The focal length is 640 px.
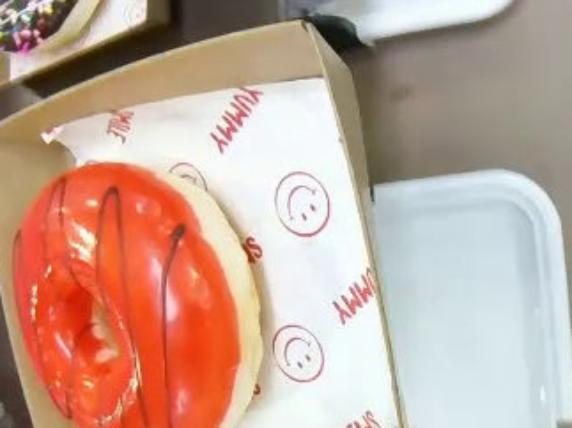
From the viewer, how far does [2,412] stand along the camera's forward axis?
0.389 m

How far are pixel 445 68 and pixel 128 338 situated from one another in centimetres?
35.4

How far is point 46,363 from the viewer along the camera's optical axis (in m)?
0.188

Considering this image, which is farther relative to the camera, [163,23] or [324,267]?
[163,23]

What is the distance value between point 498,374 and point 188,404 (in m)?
0.337

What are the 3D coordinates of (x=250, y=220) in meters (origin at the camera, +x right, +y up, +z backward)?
(-0.010, -0.002, -0.173)

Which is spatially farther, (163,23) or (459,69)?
(459,69)

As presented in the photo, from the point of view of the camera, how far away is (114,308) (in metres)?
0.167

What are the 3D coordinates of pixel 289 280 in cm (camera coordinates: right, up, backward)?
(0.1, -1.7, -16.9)

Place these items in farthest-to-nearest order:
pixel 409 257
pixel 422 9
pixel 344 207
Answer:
pixel 409 257
pixel 422 9
pixel 344 207

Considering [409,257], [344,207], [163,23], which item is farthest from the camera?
[409,257]

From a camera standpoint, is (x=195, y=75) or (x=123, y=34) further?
(x=123, y=34)

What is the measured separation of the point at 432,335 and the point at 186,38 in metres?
0.284

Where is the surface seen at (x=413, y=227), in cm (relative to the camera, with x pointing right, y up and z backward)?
(9.2, -0.9, -45.9)

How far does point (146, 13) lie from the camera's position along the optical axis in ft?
0.939

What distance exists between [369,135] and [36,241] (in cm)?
33.2

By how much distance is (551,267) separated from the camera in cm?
40.2

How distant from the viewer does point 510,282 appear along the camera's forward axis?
43.4 centimetres

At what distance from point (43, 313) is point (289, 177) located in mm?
87

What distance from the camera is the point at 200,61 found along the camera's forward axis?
0.524ft

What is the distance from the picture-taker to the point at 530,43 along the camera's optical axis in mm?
425

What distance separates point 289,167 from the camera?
0.164 meters

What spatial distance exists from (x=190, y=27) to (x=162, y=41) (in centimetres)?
1.8
